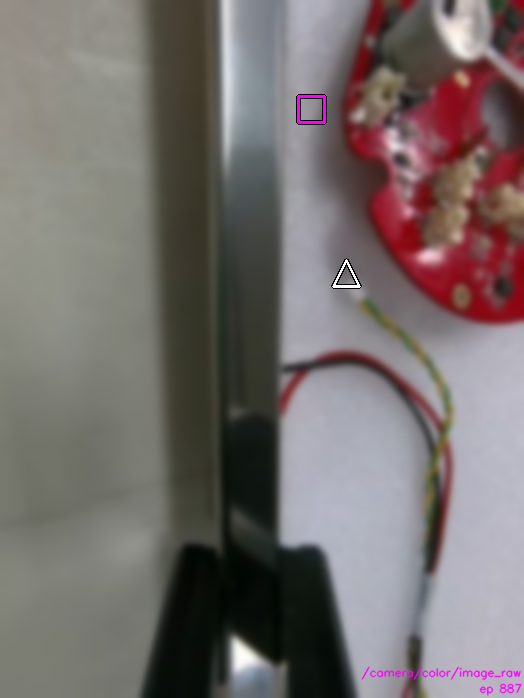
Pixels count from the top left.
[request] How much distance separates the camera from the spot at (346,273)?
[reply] 0.126 m
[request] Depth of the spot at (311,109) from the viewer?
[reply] 0.113 m
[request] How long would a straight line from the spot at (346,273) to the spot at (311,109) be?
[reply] 0.045 m
